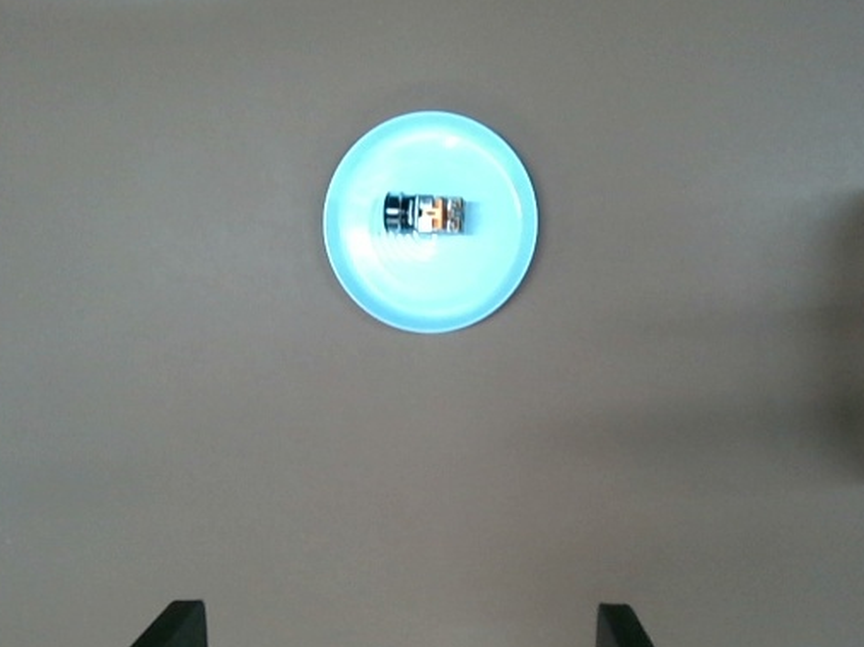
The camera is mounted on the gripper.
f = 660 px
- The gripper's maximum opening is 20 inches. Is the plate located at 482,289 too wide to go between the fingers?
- Nope
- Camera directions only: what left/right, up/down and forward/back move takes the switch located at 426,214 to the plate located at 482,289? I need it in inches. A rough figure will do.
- Right by 2 inches; down by 2 inches; forward by 1 inch
